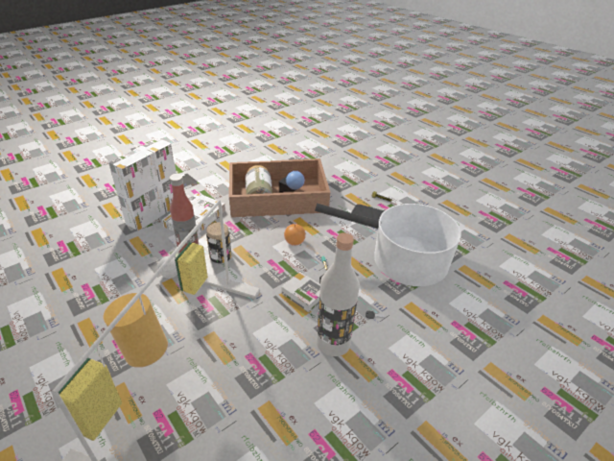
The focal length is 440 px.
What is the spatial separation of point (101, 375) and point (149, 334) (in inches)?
4.62

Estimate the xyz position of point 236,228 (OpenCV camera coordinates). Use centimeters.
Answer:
(-20.8, -0.7, 129.2)

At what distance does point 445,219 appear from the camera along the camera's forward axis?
1.19m

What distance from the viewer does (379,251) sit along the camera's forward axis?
3.796 ft

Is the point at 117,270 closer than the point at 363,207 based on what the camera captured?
Yes

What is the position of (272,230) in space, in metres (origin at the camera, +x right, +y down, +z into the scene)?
(-0.100, -0.001, 1.291)

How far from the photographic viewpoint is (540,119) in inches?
75.70

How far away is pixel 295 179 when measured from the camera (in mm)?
1354

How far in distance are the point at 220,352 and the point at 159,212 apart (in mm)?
543

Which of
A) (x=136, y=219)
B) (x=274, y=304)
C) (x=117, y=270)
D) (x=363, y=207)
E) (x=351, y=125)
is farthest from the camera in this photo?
(x=351, y=125)

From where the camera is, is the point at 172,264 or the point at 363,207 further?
the point at 363,207

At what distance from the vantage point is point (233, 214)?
1.32 m

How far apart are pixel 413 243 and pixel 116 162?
843 mm

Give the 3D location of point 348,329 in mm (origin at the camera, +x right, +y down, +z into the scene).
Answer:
(85, 204, 919)

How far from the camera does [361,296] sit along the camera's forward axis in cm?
110.2

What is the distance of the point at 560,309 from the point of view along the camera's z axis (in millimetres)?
1096

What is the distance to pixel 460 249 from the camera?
1255 millimetres

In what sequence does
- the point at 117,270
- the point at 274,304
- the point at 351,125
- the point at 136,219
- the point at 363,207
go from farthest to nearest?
the point at 351,125 → the point at 363,207 → the point at 136,219 → the point at 117,270 → the point at 274,304

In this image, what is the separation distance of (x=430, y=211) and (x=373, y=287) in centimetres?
26.8

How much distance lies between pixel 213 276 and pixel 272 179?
486mm

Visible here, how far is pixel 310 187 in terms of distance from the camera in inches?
57.69

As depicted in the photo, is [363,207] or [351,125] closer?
[363,207]

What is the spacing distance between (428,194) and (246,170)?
59.8cm
